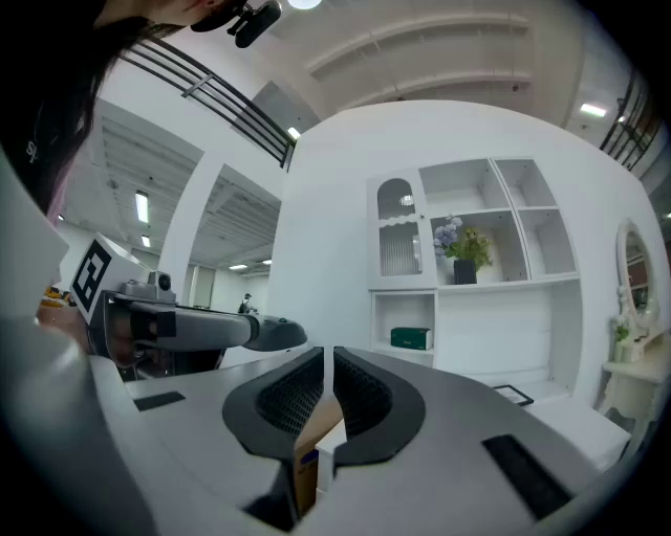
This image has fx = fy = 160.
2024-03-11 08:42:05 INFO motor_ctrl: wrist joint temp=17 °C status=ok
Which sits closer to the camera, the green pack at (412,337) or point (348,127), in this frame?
green pack at (412,337)
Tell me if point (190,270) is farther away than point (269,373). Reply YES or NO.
YES
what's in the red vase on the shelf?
the vase is actually dark, not red, and it holds flowers and greenery.
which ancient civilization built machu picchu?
the inca
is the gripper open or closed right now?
mostly closed, around something
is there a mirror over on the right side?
yes, there's an oval mirror with a white frame on the right.
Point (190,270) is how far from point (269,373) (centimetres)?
773.5
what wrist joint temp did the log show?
the log showed a wrist joint temp of 17 °C.
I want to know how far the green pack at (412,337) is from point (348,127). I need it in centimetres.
221.0
